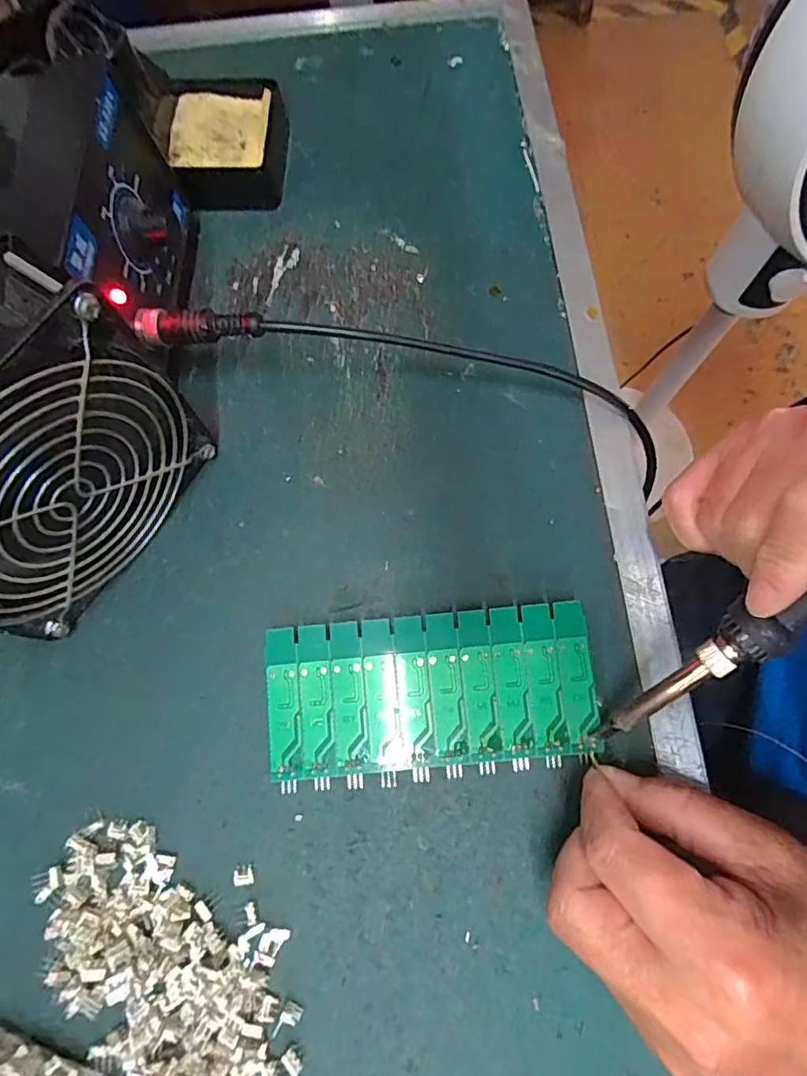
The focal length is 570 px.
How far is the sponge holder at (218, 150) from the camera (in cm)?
33.0
